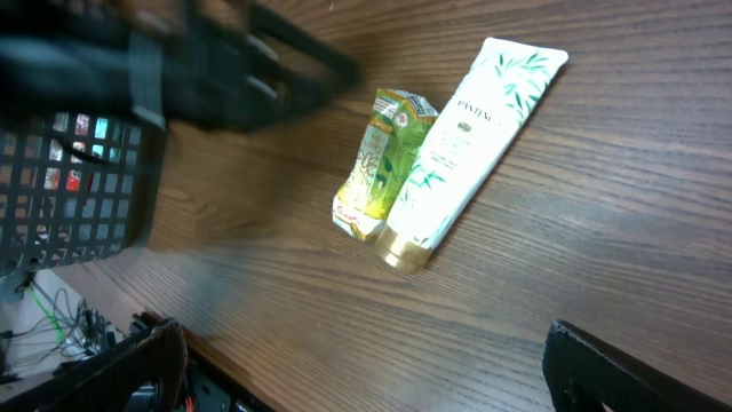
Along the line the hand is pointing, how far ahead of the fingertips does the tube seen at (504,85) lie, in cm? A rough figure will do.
24 centimeters in the pointing direction.
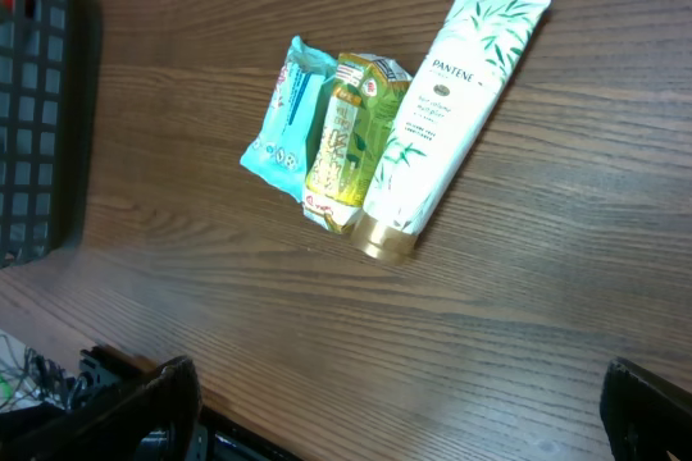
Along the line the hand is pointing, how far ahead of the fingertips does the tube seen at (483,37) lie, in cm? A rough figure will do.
24 centimeters in the pointing direction.
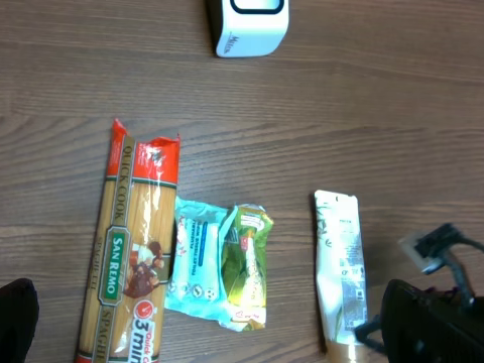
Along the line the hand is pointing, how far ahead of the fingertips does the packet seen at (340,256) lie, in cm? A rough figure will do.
26 centimeters in the pointing direction.
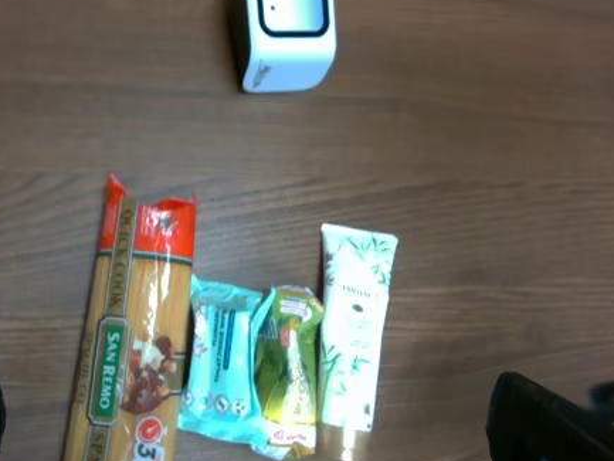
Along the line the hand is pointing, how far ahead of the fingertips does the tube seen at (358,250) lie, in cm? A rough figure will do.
32 centimeters in the pointing direction.
